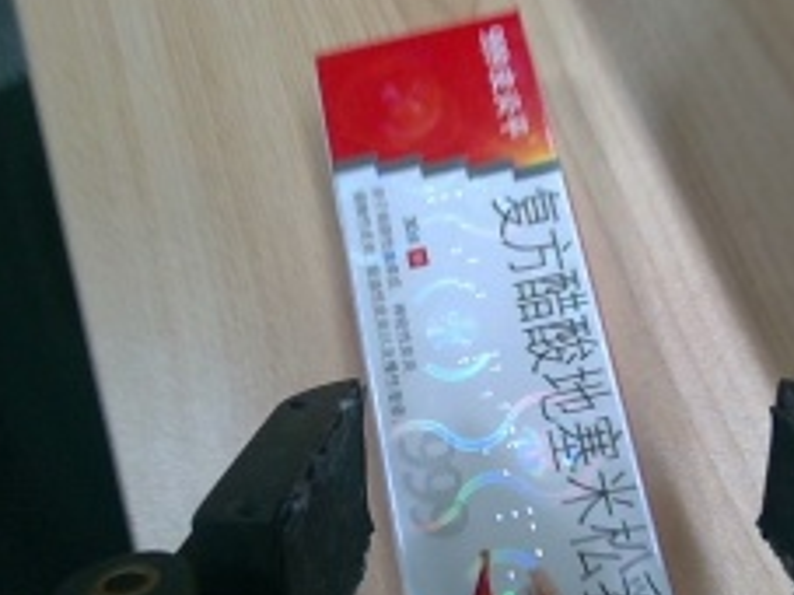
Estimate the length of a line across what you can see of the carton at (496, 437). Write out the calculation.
Physical size ~ 3.9 cm
Endpoints: (382, 464), (624, 409)
Size in the image = sqrt((624 - 382)**2 + (464 - 409)**2) = 248 px
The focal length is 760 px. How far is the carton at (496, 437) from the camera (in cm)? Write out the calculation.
Distance from the camera = focal length * physical size / size in the image = 760 * 3.9 / 248 = 12.0 cm
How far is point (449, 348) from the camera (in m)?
0.124
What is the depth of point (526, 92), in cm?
13.3
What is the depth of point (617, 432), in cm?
11.8
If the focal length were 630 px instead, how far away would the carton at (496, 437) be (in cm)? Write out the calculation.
Distance from the camera = focal length * physical size / size in the image = 630 * 3.9 / 248 = 9.9 cm
